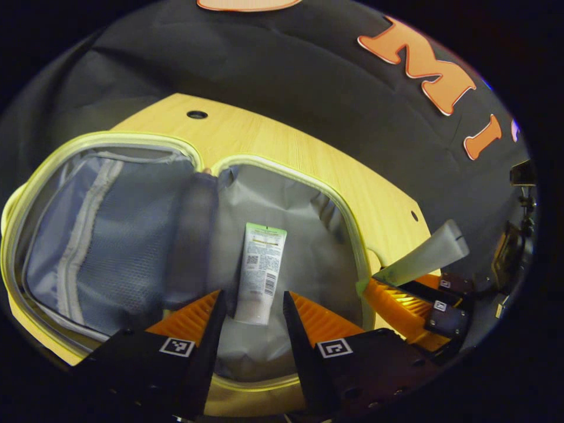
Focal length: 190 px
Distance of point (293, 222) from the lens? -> 11.9 inches, roughly.
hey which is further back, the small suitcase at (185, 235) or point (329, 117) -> point (329, 117)
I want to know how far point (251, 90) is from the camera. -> Roughly 17.0 inches from the viewpoint.
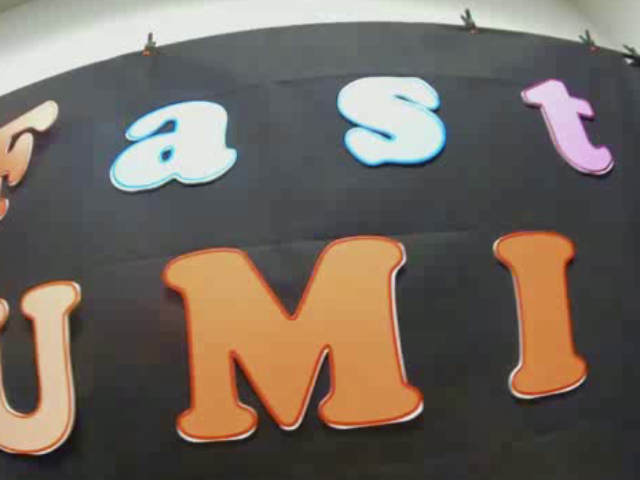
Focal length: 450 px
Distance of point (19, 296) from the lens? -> 26.0 inches, roughly.
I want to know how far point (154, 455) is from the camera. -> Roughly 22.9 inches from the viewpoint.
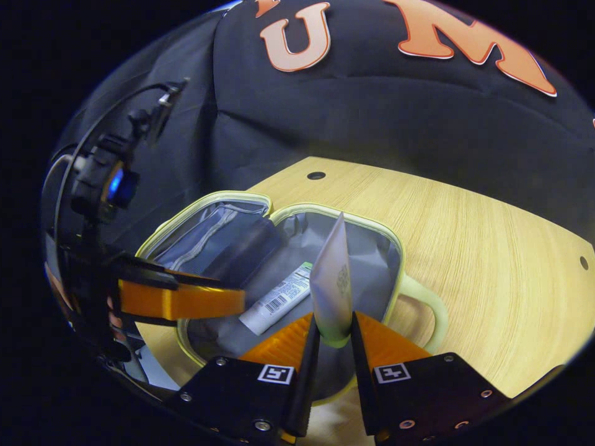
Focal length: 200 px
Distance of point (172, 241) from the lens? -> 13.4 inches, roughly.
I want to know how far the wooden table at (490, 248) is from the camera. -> Roughly 9.0 inches from the viewpoint.
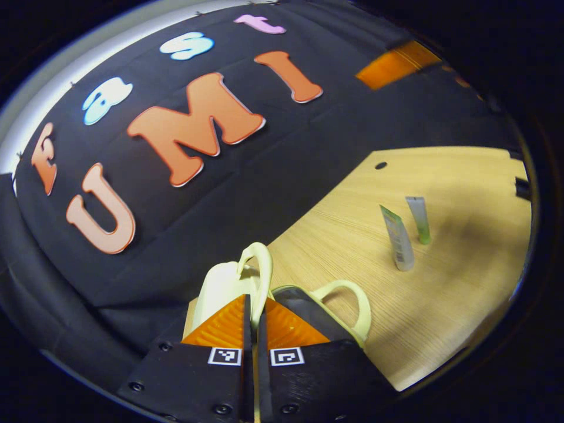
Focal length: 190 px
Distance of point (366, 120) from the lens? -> 27.7 inches, roughly.
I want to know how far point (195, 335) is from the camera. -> Roughly 2.8 inches from the viewpoint.
